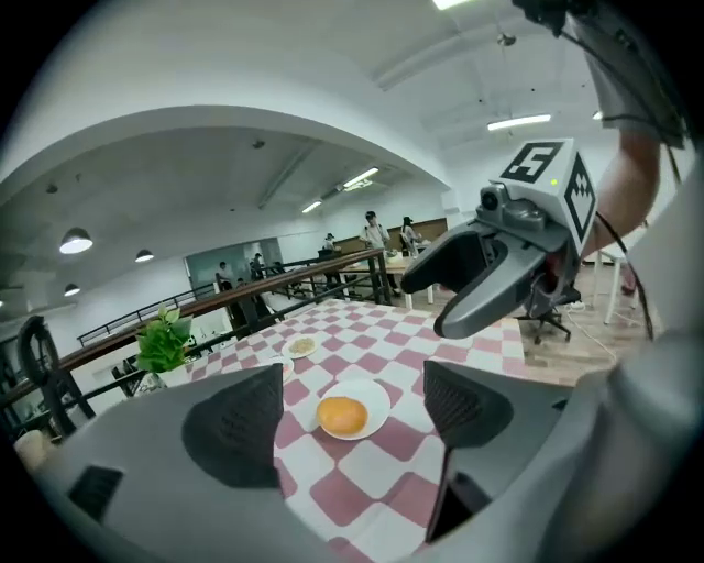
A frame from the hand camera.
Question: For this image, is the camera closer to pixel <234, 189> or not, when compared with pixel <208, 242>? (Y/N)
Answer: Y

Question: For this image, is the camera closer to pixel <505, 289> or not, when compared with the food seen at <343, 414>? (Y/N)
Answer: Y

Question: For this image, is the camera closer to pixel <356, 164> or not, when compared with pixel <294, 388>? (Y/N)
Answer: N

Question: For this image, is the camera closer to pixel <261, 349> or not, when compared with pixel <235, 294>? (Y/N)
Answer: Y

